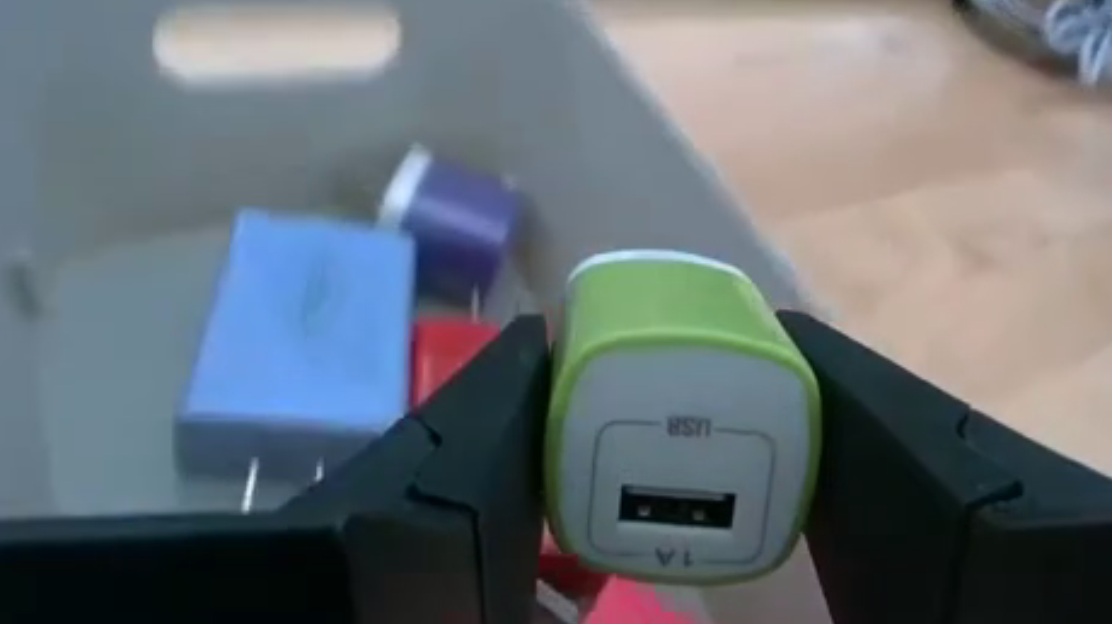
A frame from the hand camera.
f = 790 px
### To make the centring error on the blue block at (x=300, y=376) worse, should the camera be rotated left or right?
right

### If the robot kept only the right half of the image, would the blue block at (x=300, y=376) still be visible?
no

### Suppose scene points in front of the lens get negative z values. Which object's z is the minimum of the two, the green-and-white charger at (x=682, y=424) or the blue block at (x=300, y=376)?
the blue block

